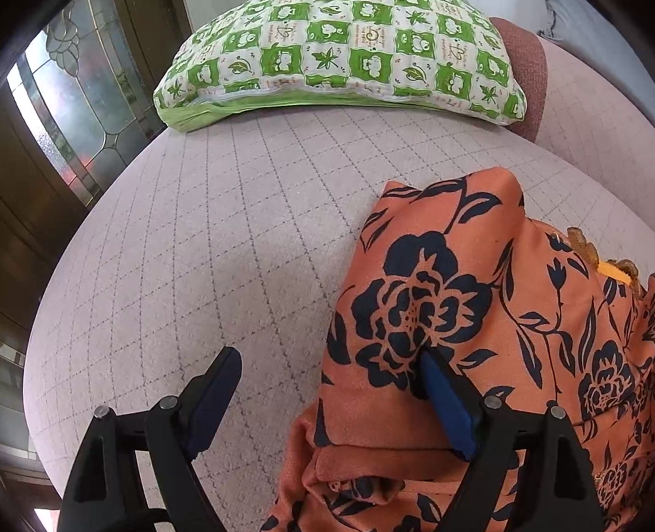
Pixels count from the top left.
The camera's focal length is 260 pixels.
The depth of pixel x=367, y=447 is 83 mm.
The segment joining pixel x=116, y=206 and pixel x=367, y=447 has a length of 365 mm.
Between pixel x=116, y=206 and pixel x=159, y=138, the more distant from the lens is pixel x=159, y=138.
In this image, the depth of pixel x=216, y=474 is roughly 98 mm.
The distance from the camera to pixel x=272, y=444 is 110 mm.
Seen from the camera, pixel x=186, y=271 lies at a depth of 175 mm.
The camera sees pixel x=254, y=493 at a depth of 93 mm.
